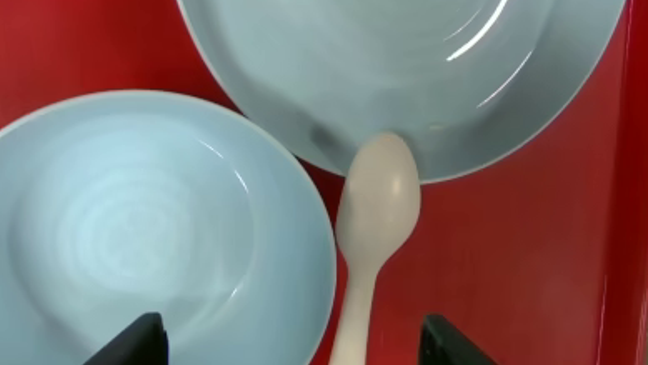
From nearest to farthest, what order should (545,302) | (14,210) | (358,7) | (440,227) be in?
1. (14,210)
2. (358,7)
3. (440,227)
4. (545,302)

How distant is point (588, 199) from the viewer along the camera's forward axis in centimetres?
27.0

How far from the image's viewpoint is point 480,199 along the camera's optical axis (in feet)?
0.814

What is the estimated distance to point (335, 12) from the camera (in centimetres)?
19.8

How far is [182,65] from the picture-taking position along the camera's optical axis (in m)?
0.188

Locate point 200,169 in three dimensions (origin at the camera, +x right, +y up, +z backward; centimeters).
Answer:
(-4.6, 0.5, -20.0)

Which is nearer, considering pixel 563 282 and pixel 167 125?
pixel 167 125

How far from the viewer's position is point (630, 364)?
0.292 meters

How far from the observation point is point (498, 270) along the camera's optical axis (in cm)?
26.3

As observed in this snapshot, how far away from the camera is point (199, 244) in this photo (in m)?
0.207

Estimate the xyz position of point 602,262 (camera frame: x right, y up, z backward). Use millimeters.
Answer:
(142, -40, -285)

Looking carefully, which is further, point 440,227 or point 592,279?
point 592,279

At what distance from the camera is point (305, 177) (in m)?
0.161

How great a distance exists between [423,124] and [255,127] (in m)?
0.090

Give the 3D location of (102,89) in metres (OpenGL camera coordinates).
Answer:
(-0.076, 0.032, -0.181)

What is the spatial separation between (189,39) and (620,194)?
219mm

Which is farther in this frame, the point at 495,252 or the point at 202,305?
the point at 495,252

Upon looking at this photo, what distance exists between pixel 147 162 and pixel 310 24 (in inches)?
3.07

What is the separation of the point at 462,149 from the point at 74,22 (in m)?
0.154

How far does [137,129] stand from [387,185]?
0.091 meters

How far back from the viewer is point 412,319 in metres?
0.252

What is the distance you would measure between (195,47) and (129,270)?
8.5 cm

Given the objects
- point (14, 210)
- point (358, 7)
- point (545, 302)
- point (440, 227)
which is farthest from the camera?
point (545, 302)
